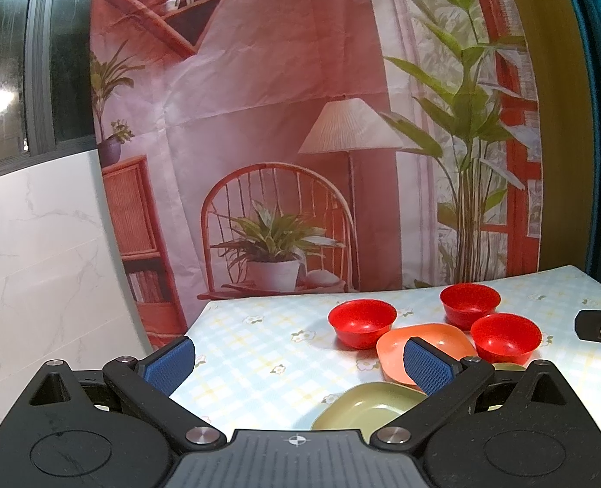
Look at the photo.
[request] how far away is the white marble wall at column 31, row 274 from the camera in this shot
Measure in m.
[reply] 0.735m.
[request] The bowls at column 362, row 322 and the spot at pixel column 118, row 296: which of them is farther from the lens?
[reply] The spot at pixel column 118, row 296.
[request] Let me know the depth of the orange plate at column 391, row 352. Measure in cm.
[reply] 44.1cm.
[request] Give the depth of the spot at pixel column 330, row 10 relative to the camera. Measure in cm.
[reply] 57.0cm.
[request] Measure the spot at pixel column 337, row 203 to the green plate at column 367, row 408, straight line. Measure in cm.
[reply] 46.1cm.
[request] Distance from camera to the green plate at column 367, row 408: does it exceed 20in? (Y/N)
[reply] N.
